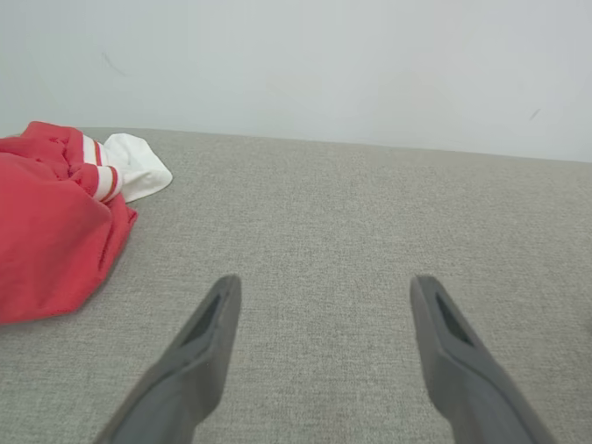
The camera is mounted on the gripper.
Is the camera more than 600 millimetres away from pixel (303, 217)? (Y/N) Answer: N
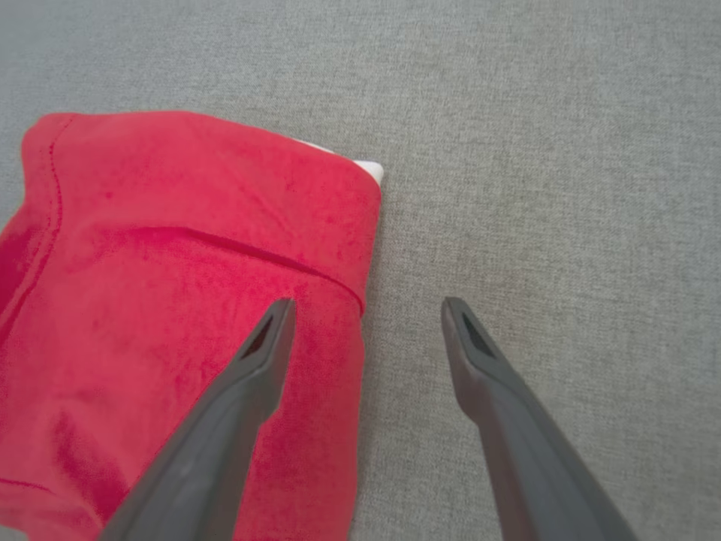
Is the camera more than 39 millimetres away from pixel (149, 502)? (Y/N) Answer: Y
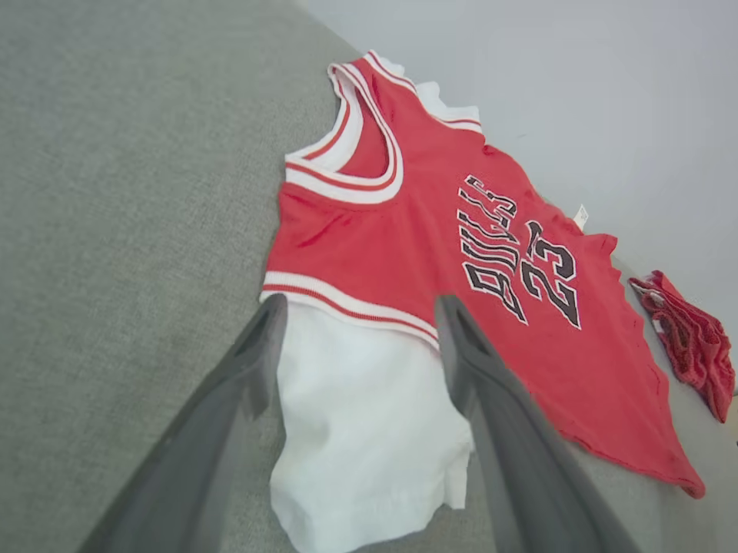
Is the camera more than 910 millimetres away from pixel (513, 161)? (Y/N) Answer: N
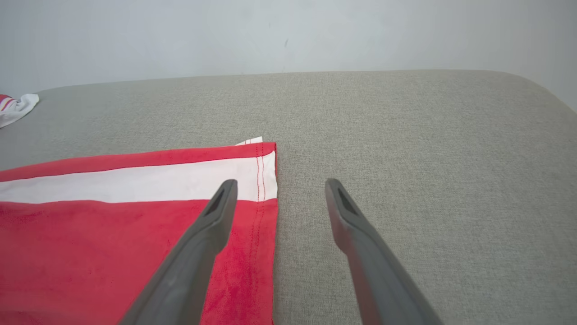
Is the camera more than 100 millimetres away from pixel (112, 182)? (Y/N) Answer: Y
